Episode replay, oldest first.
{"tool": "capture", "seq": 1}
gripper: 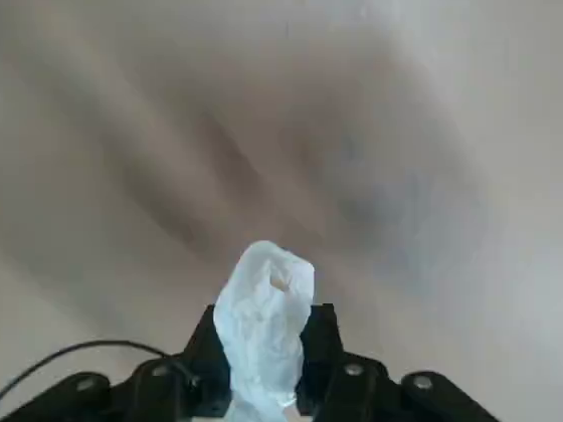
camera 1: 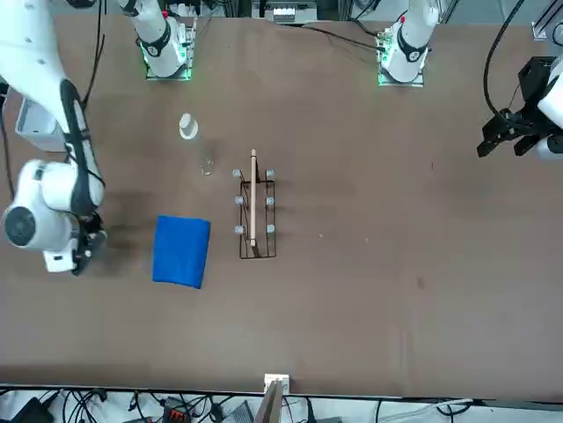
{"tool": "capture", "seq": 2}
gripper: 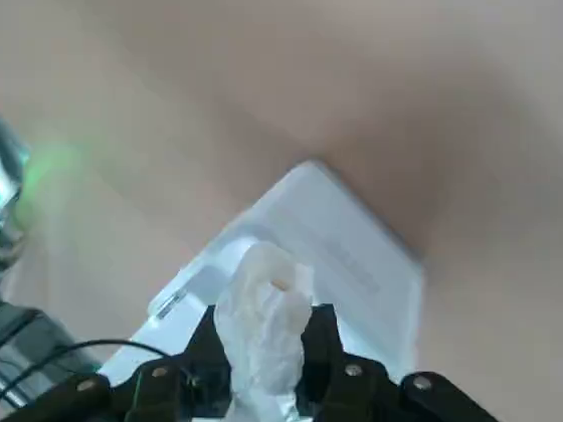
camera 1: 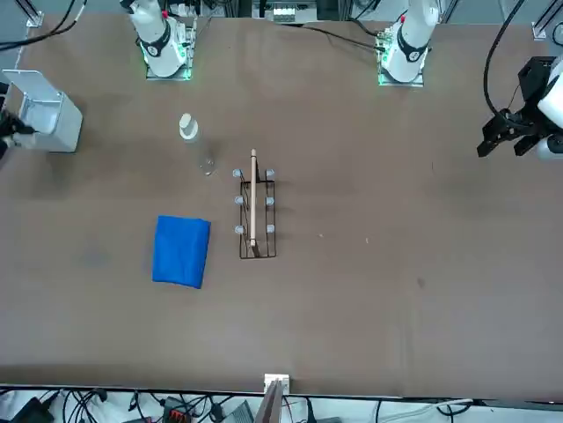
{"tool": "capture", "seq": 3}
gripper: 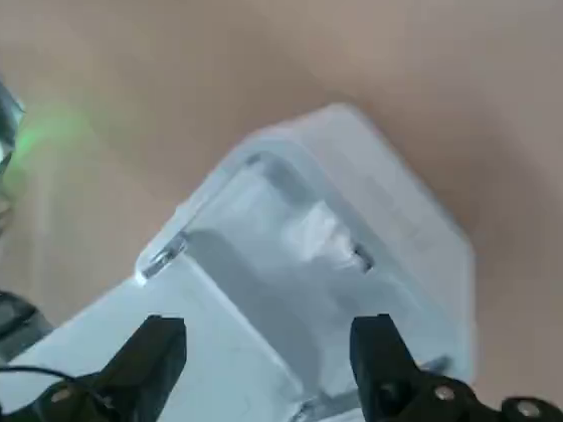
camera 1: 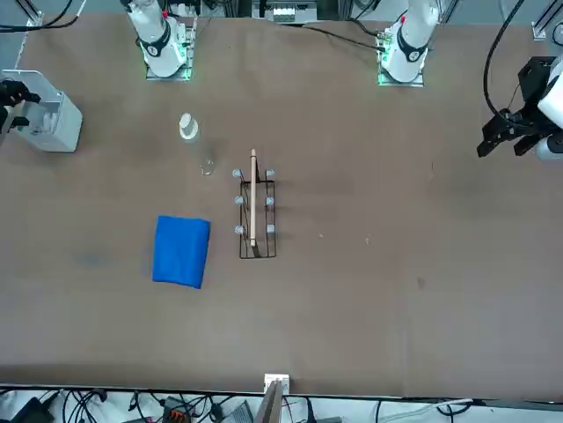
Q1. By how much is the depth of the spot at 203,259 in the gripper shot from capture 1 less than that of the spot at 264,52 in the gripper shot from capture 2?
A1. 6.2 cm

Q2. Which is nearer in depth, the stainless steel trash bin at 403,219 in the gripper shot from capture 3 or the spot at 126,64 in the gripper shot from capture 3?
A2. The stainless steel trash bin at 403,219 in the gripper shot from capture 3

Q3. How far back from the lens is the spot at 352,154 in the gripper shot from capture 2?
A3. About 30.3 cm

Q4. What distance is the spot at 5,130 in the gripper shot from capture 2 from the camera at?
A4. About 46.5 cm

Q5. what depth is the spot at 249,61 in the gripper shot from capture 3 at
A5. About 28.6 cm

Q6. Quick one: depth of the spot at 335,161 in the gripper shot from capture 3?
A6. About 18.3 cm

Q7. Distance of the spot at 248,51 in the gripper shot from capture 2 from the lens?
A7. About 29.8 cm

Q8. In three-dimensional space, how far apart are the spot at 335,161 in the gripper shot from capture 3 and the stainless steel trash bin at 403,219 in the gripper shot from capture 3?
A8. About 5.1 cm

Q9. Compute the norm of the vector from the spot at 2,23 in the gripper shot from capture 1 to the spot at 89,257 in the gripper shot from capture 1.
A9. About 13.0 cm

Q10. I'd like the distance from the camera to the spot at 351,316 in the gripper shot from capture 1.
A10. About 23.7 cm

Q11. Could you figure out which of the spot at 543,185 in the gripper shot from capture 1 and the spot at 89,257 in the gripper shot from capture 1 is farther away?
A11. The spot at 89,257 in the gripper shot from capture 1

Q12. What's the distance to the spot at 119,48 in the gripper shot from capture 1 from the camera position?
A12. About 18.7 cm

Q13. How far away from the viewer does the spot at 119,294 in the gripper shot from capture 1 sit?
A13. About 24.9 cm

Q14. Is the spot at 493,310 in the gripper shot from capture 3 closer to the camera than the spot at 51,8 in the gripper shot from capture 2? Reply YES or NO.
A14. YES

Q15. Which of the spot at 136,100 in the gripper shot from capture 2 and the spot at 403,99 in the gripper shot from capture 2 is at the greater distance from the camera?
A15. The spot at 136,100 in the gripper shot from capture 2

